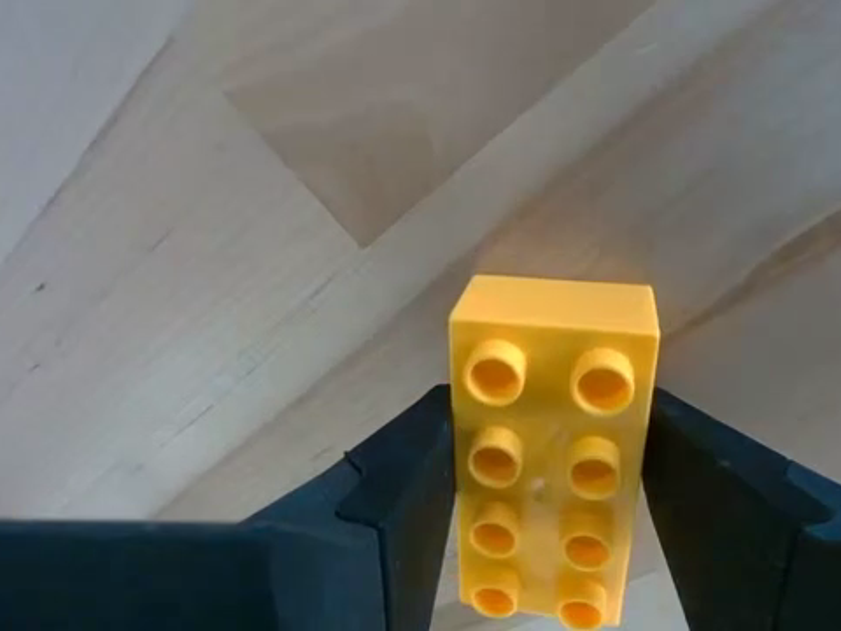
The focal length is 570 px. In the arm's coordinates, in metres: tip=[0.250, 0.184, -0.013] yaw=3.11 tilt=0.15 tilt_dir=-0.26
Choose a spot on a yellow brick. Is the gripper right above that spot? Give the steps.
Yellow brick: pixel (554, 460)
Going straight down, the gripper lands at: (546, 420)
Error right in the picture: about 0.002 m
Error up in the picture: about 0.003 m
Picture right, in the arm's axes = (cos(yaw), sin(yaw)) = (cos(3.11), sin(3.11)) = (-1.000, 0.032)
Picture up, in the arm's axes = (-sin(yaw), cos(yaw)) = (-0.032, -1.000)
Move = error right * picture right + error up * picture up = 0.002 * (-1.000, 0.032) + 0.003 * (-0.032, -1.000) = (-0.002, -0.003) m
Target = tip + move = (0.250, 0.184) + (-0.002, -0.003) = (0.248, 0.181) m
Length of the move = sqrt((-0.002)^2 + (-0.003)^2) = 0.004 m
Lined up (within 0.02 m)? 0.004 < 0.02, so yes
